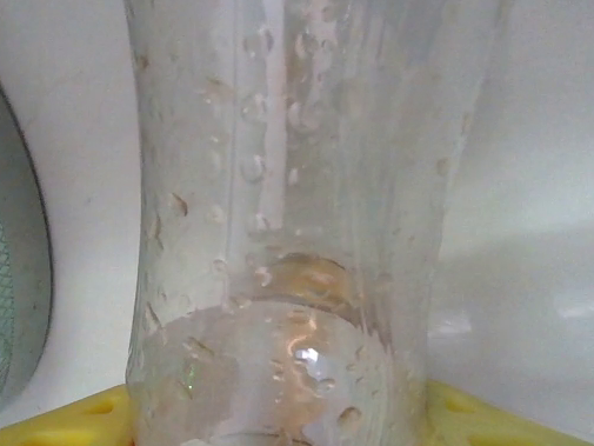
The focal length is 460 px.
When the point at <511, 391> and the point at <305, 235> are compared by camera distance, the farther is the point at <511, 391>.
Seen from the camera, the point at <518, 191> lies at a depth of 11 cm.
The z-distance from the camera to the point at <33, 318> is 15 cm.
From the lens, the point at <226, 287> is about 7 cm away.
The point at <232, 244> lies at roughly 7 cm from the camera.
